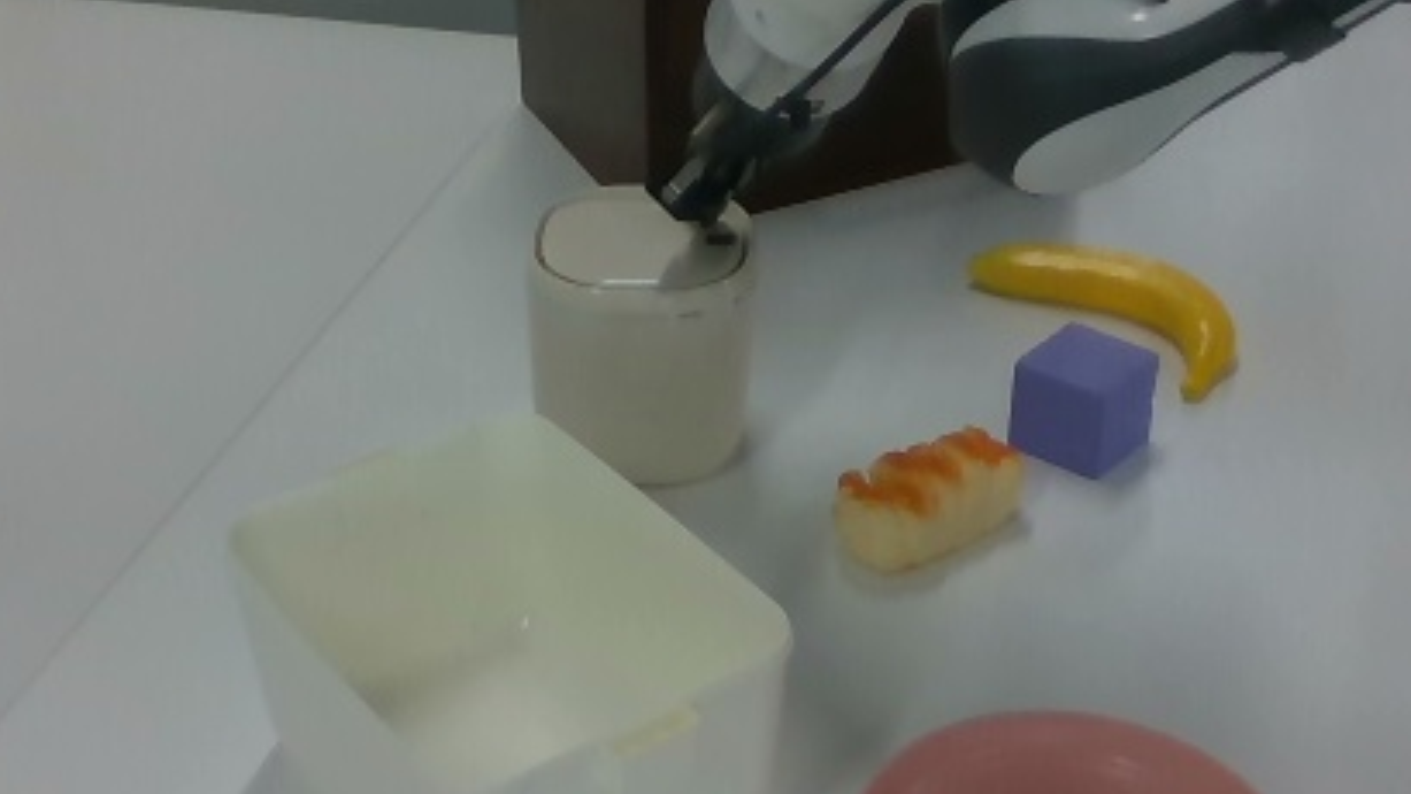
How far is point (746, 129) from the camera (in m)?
1.069
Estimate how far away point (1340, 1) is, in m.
0.870
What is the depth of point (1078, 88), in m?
0.902
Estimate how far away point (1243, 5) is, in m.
0.873
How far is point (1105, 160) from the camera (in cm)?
92.8
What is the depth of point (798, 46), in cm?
98.4
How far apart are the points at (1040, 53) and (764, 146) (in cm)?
19.7
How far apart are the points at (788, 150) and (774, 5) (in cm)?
12.4
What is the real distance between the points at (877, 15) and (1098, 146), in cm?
11.7
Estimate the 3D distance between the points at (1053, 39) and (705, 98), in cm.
21.9
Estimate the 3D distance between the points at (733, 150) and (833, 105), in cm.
7.3
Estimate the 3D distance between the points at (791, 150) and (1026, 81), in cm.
19.3
